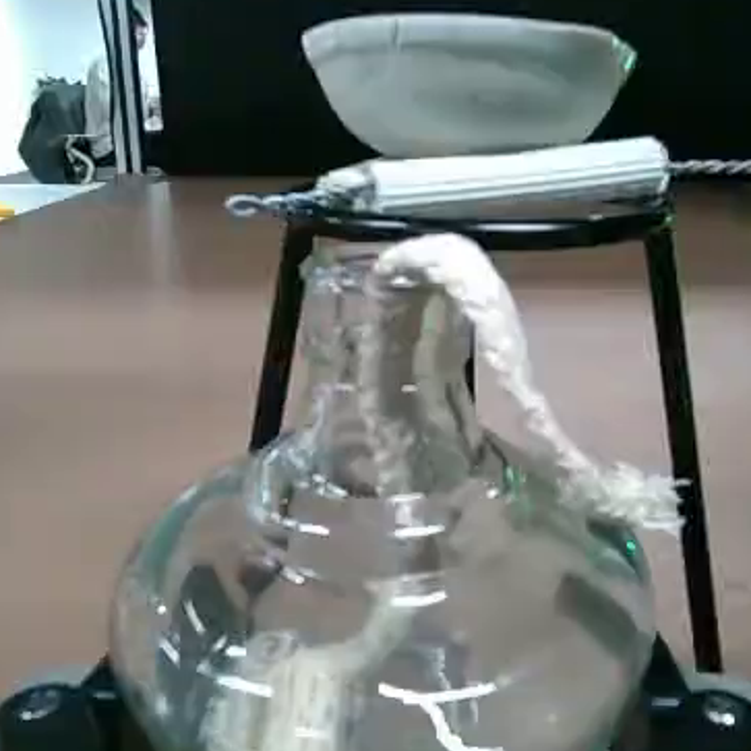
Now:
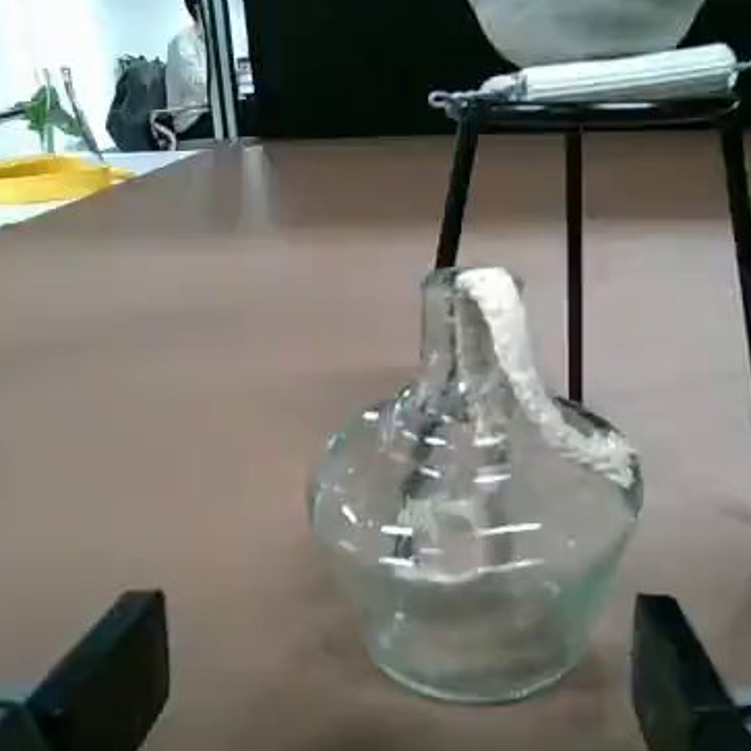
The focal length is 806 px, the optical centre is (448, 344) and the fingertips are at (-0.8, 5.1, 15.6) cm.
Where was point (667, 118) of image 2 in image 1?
[573, 243]
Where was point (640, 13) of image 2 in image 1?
[539, 92]
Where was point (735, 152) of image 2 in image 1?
[662, 263]
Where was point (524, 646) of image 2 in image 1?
out of view
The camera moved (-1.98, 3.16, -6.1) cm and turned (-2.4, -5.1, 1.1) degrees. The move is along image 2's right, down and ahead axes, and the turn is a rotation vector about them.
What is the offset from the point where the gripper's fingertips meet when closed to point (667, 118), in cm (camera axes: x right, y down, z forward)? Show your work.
In image 1: (573, 243)
Lens distortion: small
Corrected for the turn = (573, 243) rotated by (2.4, 5.1, -1.1) degrees = (646, 203)
Parallax in y = 203 - 118 = 85 px
Pixels from centre = 203 - 344 = -141 px
Depth = (focal length * move down - pixels from centre * move ahead) / parallax = (806 * 3.16 - (-141) * (-6.1)) / 85 = (2546.96 - 860.1) / 85 = 1686.86 / 85 = 19.8 cm
Right of the camera = (x - centre x) * depth / focal length = (667 - 448) * 19.8 / 806 = 5.4 cm
Down from the camera = (y - centre y) * depth / focal length = (118 - 344) * 19.8 / 806 = -5.6 cm
Offset = (right, down, depth) - fingertips = (5.4, -5.6, 19.8) - (-0.8, 5.1, 15.6) = (6.2, -10.7, 4.2) cm
If I closed now, would that point be between the fingertips? no
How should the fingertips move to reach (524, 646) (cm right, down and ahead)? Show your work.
In image 1: out of view, so can't triangulate
Depth: about 17.3 cm
Right of the camera = (x - centre x) * depth / focal length = (524 - 448) * 17.3 / 806 = 1.6 cm
Down from the camera = (y - centre y) * depth / focal length = (646 - 344) * 17.3 / 806 = 6.5 cm
Offset = (right, down, depth) - fingertips = (1.6, 6.5, 17.3) - (-0.8, 5.1, 15.6) = (2.4, 1.4, 1.7) cm
If I closed now, would that point be between the fingertips? no
